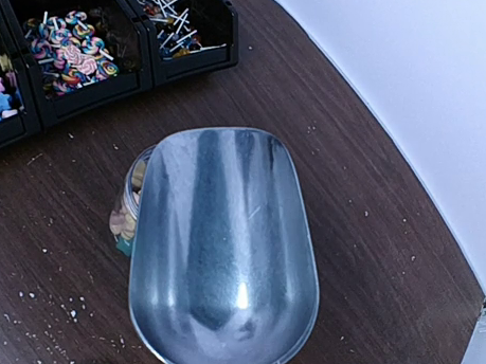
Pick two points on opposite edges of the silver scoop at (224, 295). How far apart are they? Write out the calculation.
Real size: about 5.8 cm
Edges: (129, 295), (318, 295)
Size in the image = 318 - 129 = 189 px
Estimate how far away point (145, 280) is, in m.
0.11
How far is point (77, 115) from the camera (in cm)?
34.3
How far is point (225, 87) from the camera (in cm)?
43.1
